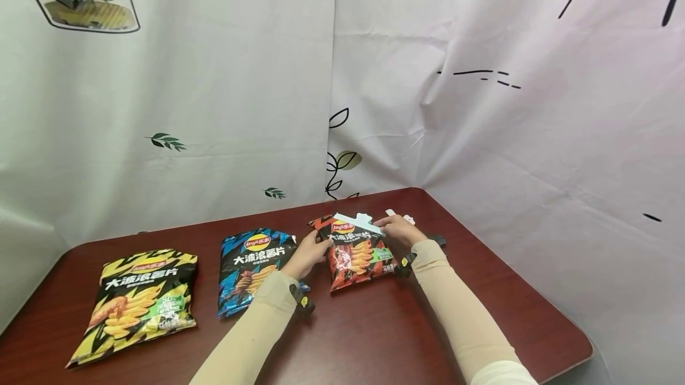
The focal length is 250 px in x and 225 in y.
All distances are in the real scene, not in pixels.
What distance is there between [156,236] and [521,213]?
1.549 meters

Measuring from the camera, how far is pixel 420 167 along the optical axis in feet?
2.677

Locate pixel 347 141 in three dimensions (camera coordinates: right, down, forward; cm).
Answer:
(0.0, -16.0, 68.5)

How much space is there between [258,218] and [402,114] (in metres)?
0.599

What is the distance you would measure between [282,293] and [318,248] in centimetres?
12.0

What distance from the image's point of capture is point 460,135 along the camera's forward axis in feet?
2.092

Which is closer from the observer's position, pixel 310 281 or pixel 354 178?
pixel 310 281

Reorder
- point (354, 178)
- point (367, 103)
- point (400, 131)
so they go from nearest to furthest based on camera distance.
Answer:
1. point (367, 103)
2. point (400, 131)
3. point (354, 178)

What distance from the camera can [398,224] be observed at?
538mm

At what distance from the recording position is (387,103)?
0.630m

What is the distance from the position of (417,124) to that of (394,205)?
0.294 m

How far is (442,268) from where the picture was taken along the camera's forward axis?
1.415ft

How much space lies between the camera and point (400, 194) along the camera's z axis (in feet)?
2.890

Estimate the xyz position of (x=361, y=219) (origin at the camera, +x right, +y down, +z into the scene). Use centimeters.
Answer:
(3.5, 7.9, 65.1)

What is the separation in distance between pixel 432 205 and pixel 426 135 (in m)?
0.256

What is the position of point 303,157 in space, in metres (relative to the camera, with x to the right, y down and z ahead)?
(-0.119, -0.105, 0.654)

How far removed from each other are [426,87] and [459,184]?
301 millimetres

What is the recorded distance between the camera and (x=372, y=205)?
819 millimetres

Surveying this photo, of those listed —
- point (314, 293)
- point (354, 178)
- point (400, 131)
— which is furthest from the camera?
point (354, 178)

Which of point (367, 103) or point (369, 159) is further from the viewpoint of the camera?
point (369, 159)

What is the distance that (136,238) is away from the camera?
3.848 feet

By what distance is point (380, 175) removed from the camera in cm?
79.8

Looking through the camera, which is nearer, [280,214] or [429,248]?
[429,248]
